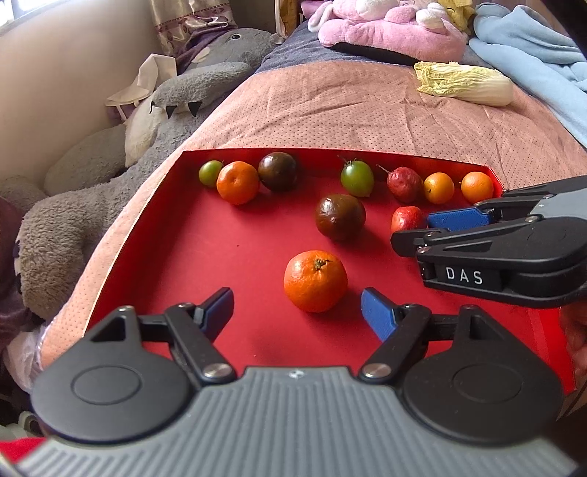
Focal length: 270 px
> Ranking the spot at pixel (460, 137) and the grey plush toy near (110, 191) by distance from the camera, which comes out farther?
The grey plush toy near (110, 191)
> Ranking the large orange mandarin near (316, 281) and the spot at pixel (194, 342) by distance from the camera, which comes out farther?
The large orange mandarin near (316, 281)
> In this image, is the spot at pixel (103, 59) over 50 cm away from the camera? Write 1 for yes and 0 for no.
1
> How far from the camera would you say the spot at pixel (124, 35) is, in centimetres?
85.0 cm
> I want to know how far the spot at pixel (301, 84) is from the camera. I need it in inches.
16.2 in
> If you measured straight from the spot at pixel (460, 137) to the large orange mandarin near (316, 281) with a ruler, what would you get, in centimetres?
32.2 cm
